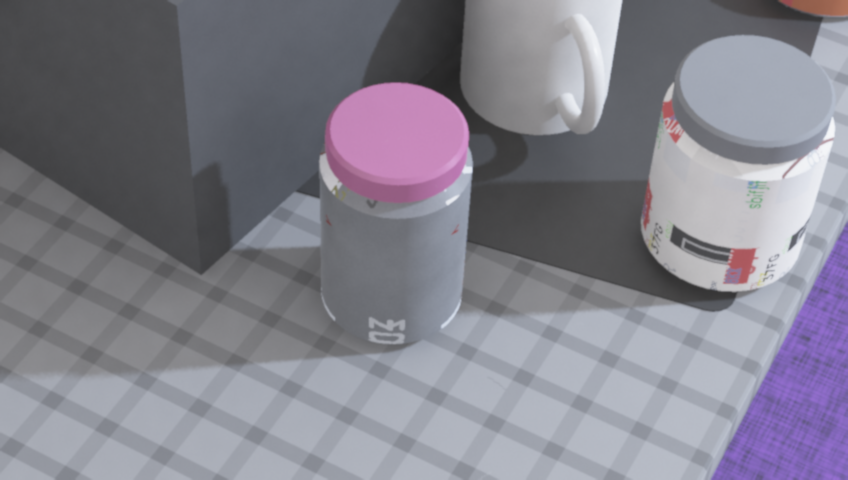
Please tell me the depth of the point at (x=606, y=15) as seen from the camera. Reply in plain English. The point at (x=606, y=15) sits about 87.2 centimetres away.
Tell me how far into the scene the point at (x=408, y=137) sits, measured from the camera. Reply in plain English. That's 75.6 centimetres.
What's the spatial distance between the mug near (x=538, y=62) and the jar near (x=394, y=212)? Reply in plain English. That's roughly 16.4 centimetres.
Which object has the greater depth, the jar near (x=394, y=212) or the mug near (x=538, y=62)? Reply in plain English. Probably the mug.
What distance is the point at (x=493, y=67) from the camera at? Reply in plain English. Depth: 89.3 centimetres.
From this vantage point, how far off is the point at (x=638, y=87)? Reply in plain English. The depth is 94.3 centimetres.
